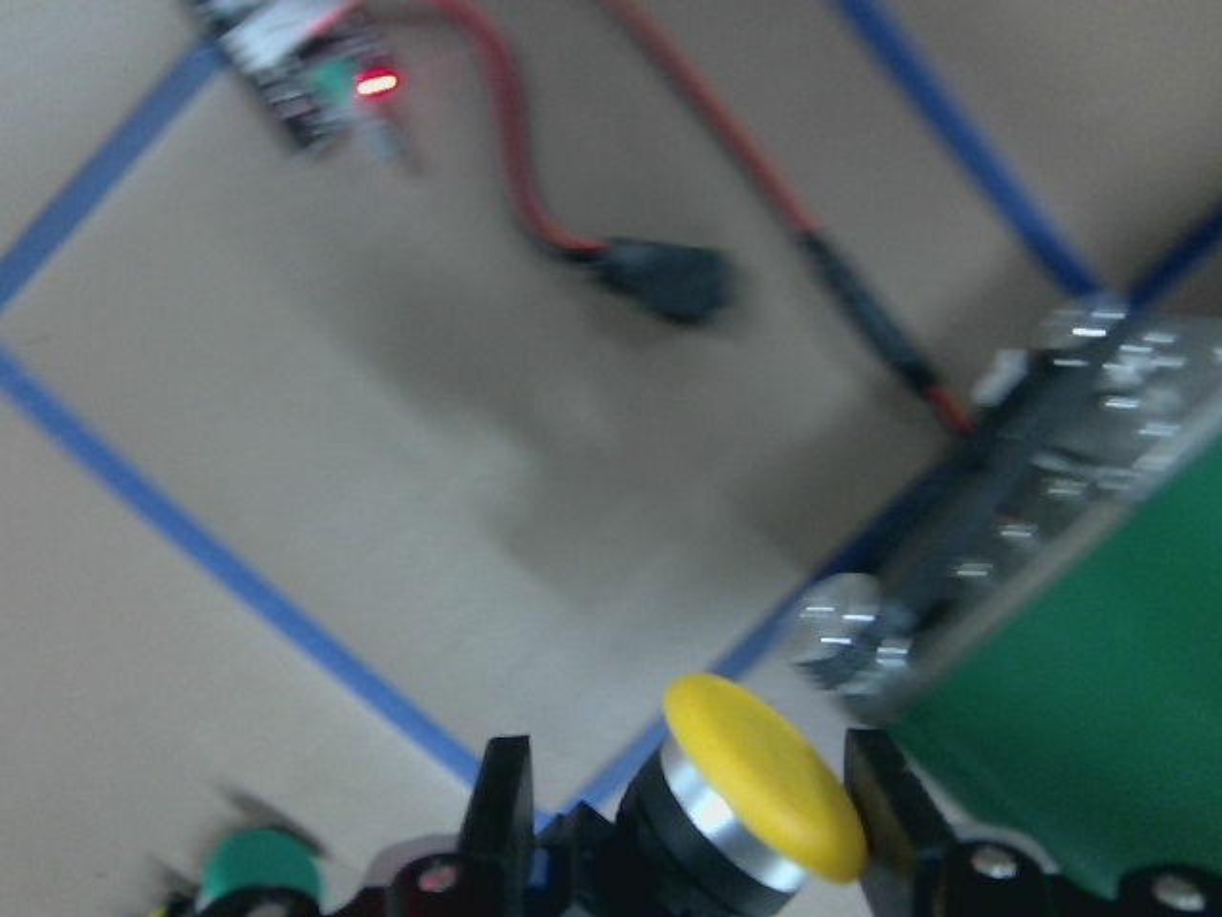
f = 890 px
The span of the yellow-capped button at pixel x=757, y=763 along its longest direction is 3.9 centimetres.
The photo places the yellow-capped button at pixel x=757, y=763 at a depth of 13.1 centimetres.
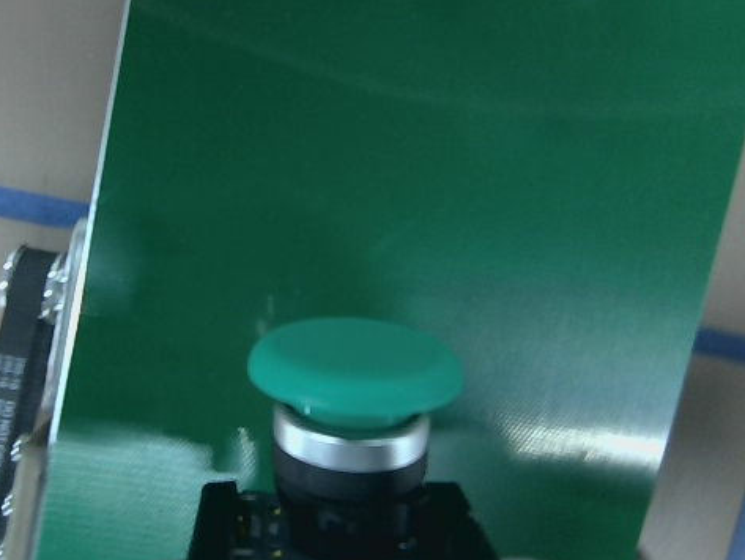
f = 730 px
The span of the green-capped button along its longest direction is 4.6 centimetres.
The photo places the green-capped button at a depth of 14.3 centimetres.
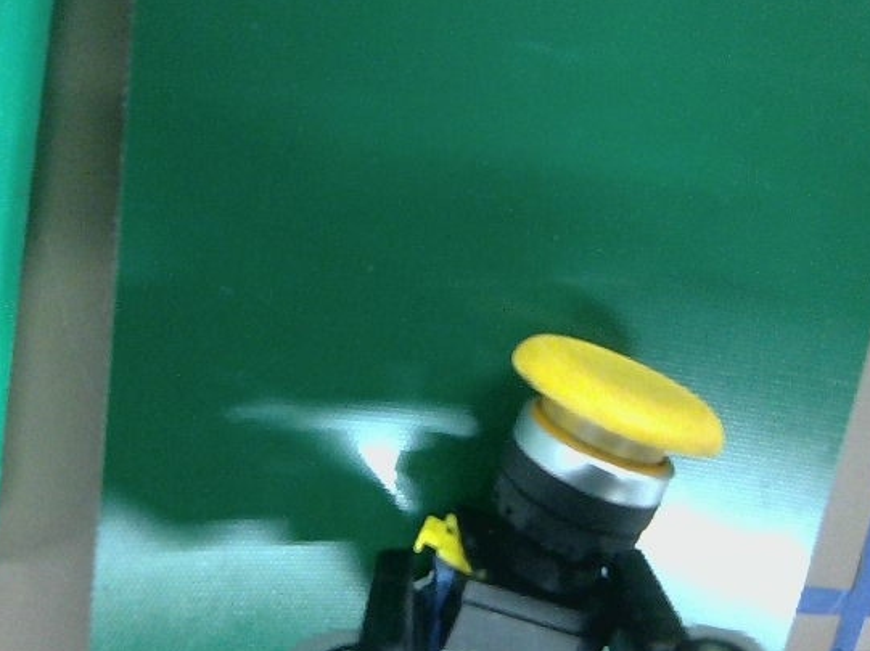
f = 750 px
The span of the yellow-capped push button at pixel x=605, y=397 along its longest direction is 4.0 centimetres.
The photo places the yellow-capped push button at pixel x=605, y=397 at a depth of 12.8 centimetres.
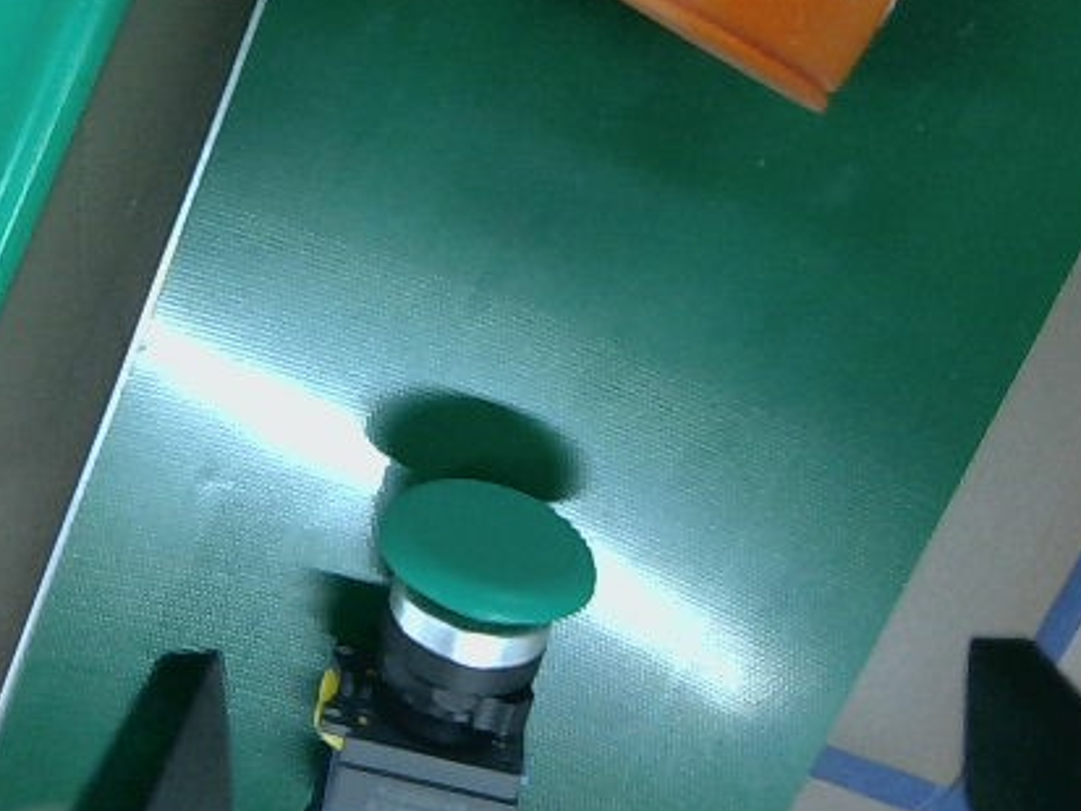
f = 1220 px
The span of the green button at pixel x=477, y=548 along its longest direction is 3.7 centimetres.
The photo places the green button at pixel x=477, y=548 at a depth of 20.7 centimetres.
